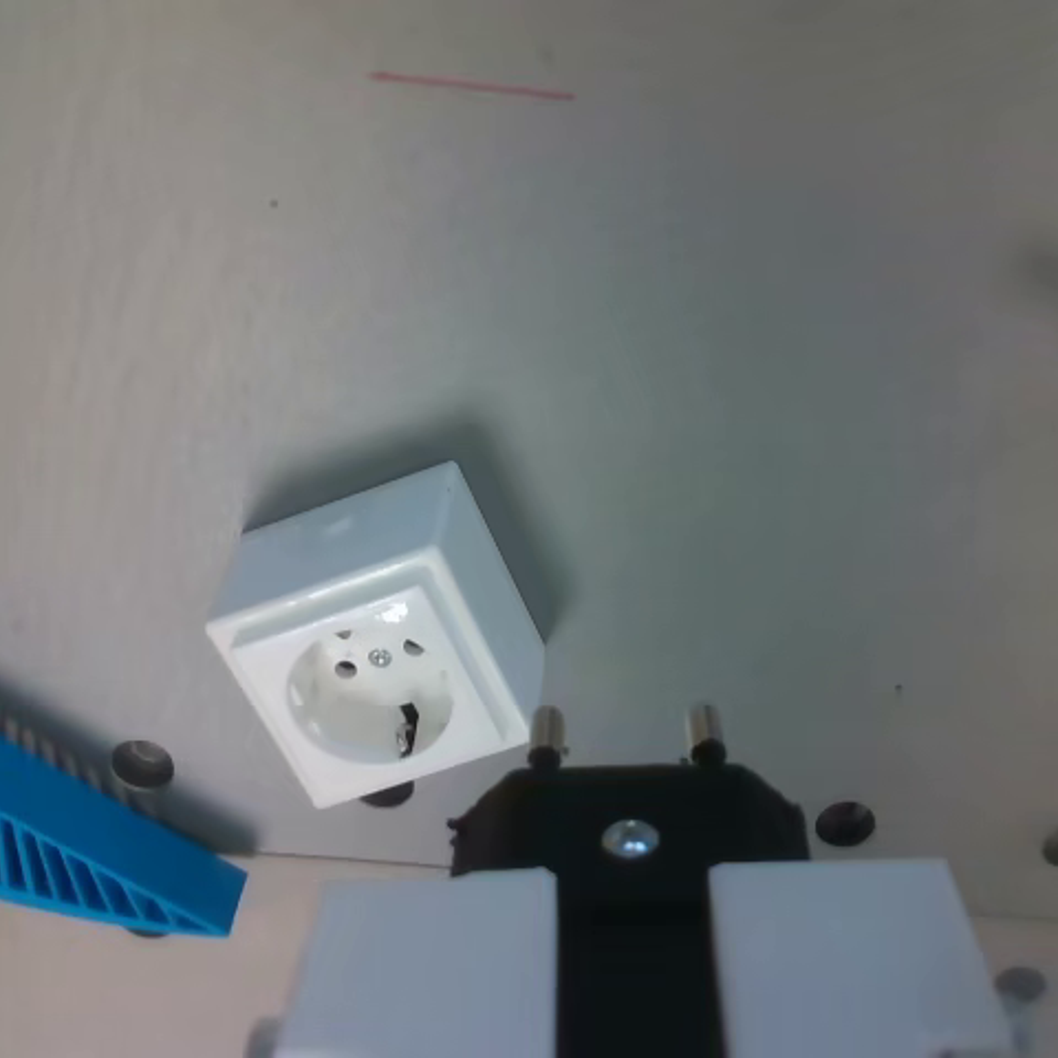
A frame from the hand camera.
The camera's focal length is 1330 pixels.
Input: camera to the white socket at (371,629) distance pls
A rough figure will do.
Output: Looks like 32 centimeters.
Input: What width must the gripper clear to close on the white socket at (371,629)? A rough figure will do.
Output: Roughly 7 centimeters.
